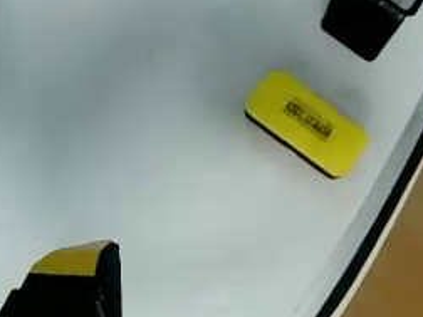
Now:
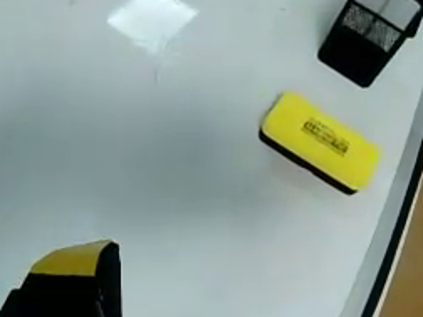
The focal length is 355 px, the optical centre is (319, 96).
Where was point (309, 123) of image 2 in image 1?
[293, 103]
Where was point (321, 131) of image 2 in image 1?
[304, 113]
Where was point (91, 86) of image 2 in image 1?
[94, 60]
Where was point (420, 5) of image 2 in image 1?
out of view
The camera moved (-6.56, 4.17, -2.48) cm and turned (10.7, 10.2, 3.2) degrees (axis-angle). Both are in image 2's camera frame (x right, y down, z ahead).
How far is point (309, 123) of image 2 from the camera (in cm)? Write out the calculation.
In image 1: (293, 103)
Lens distortion: small
Corrected for the turn = (293, 103) rotated by (-10.7, -10.2, -3.2) degrees = (229, 175)
Shift in x = 229 − 309 = -80 px
Pixels from centre = 229 − 319 = -90 px
Depth = (focal length × move right − pixels from centre × move ahead) ÷ shift = (355 × (-6.56) − (-90) × (-2.48)) ÷ (-80) = (-2328.8 − 223.2) ÷ (-80) = -2552 ÷ (-80) = 31.9 cm
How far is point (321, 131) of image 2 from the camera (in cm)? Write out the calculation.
In image 1: (304, 113)
Lens distortion: small
Corrected for the turn = (304, 113) rotated by (-10.7, -10.2, -3.2) degrees = (241, 185)
Shift in x = 241 − 321 = -80 px
Pixels from centre = 241 − 319 = -78 px
Depth = (focal length × move right − pixels from centre × move ahead) ÷ shift = (355 × (-6.56) − (-78) × (-2.48)) ÷ (-80) = (-2328.8 − 193.44) ÷ (-80) = -2522.24 ÷ (-80) = 31.5 cm
